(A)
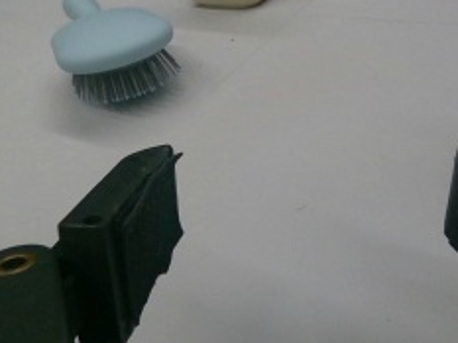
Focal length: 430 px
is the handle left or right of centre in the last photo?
left
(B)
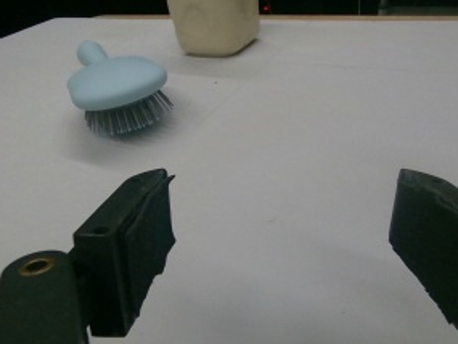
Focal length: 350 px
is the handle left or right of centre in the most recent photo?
left
